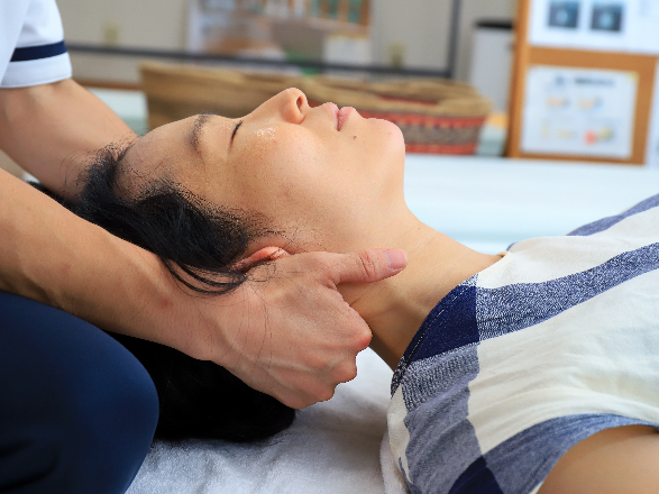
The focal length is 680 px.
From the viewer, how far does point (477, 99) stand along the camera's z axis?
268cm

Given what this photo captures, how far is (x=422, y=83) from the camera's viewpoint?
2955mm

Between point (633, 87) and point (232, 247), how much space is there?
8.20 ft

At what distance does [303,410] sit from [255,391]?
17 centimetres

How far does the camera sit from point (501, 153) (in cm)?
310

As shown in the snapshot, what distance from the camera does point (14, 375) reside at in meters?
0.69

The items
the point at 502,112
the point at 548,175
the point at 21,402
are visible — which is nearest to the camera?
the point at 21,402

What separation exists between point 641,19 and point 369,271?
2.50m

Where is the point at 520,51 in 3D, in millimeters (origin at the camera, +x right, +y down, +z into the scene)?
(791, -812, 2797)

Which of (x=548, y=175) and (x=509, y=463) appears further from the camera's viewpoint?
(x=548, y=175)

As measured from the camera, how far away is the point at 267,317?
83cm

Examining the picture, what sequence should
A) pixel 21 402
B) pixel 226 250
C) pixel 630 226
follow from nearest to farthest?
pixel 21 402, pixel 226 250, pixel 630 226

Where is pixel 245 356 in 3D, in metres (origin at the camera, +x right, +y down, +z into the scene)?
(-0.10, 0.14, 0.84)

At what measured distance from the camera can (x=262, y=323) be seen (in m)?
0.82

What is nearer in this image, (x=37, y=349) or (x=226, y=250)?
(x=37, y=349)

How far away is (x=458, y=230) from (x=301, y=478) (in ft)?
3.82

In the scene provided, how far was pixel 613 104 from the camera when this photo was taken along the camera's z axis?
2.89m

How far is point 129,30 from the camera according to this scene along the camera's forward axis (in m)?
3.93

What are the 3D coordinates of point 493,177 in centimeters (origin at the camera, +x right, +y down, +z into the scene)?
(57, -24, 236)

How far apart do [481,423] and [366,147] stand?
43 cm

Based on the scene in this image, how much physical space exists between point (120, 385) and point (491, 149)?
2665mm

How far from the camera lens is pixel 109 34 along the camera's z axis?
394 centimetres

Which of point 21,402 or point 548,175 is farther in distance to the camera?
point 548,175
